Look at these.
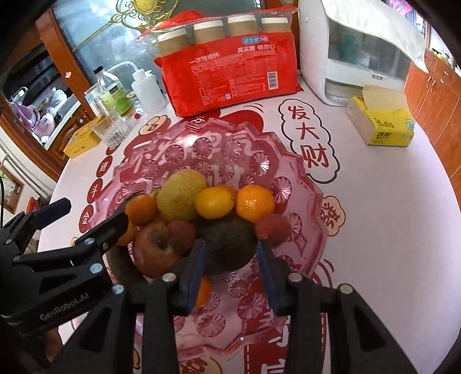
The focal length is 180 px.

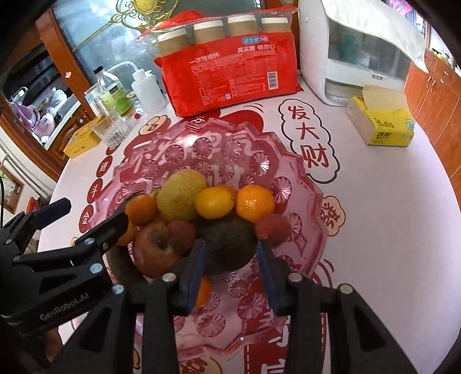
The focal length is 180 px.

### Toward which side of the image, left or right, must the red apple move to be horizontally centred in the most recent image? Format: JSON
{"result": "right"}

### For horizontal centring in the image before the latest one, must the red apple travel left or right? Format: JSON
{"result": "right"}

